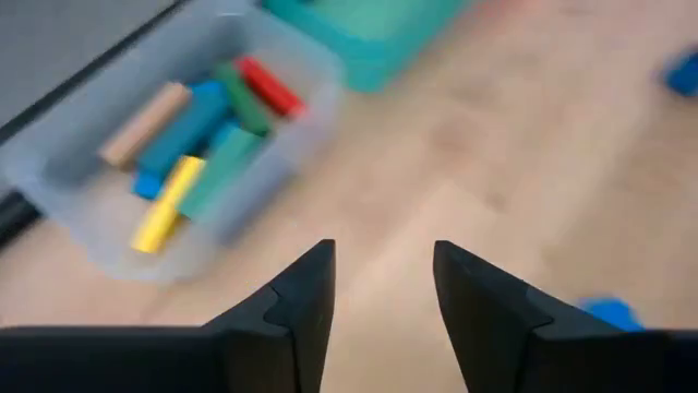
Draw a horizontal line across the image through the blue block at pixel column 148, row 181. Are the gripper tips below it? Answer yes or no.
Yes.
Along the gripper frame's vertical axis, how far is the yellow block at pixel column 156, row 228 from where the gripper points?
Move the gripper 44 millimetres down.
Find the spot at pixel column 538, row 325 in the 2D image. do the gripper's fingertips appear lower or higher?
The gripper's fingertips are higher in the 2D image.
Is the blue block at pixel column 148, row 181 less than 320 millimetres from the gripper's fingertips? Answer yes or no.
yes
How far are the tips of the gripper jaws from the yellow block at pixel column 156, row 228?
192 millimetres in a straight line.
